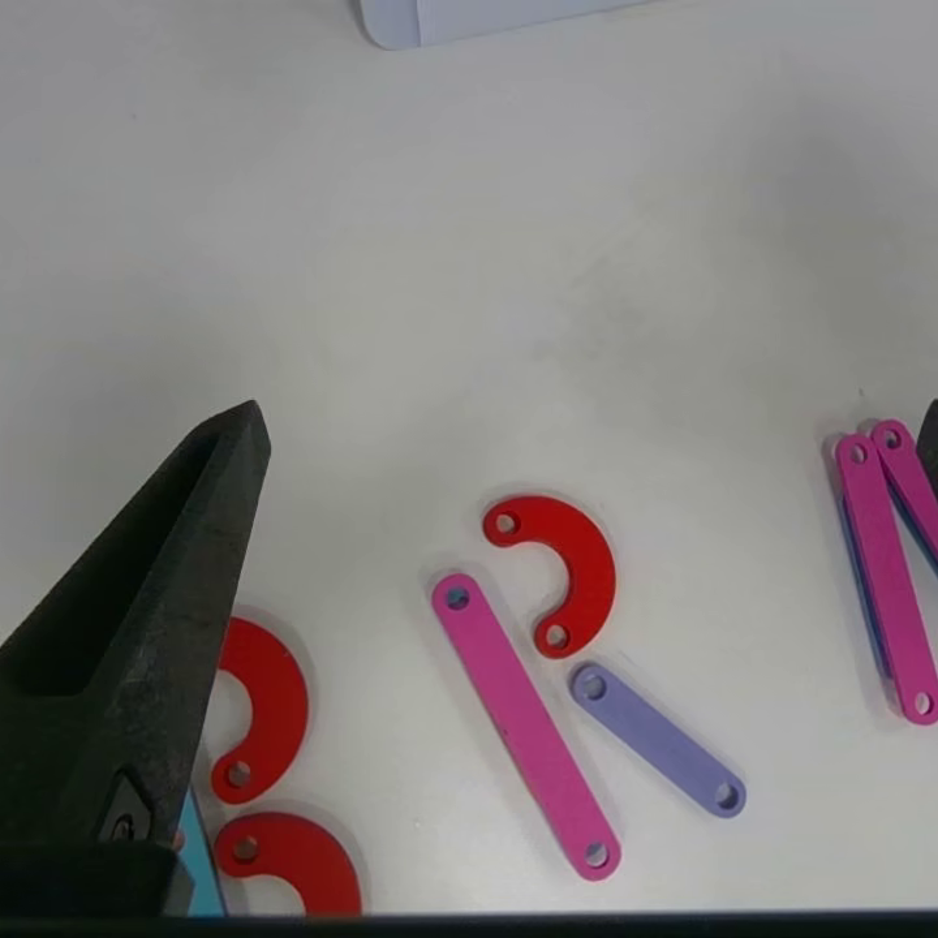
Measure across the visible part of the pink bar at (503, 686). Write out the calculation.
Actual size ~ 13.1 cm
Opposite edges: (444, 577), (606, 876)
Size in pixels = sqrt((606 - 444)**2 + (876 - 577)**2) = 340 px
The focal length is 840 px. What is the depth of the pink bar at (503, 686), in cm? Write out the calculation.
Distance from the camera = focal length * actual size / size in pixels = 840 * 13.1 / 340 = 32.4 cm
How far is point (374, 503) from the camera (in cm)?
34.6
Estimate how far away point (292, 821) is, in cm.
30.9
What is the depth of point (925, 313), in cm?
42.0
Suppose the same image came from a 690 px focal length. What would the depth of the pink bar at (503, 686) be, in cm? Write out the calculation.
Distance from the camera = focal length * actual size / size in pixels = 690 * 13.1 / 340 = 26.6 cm
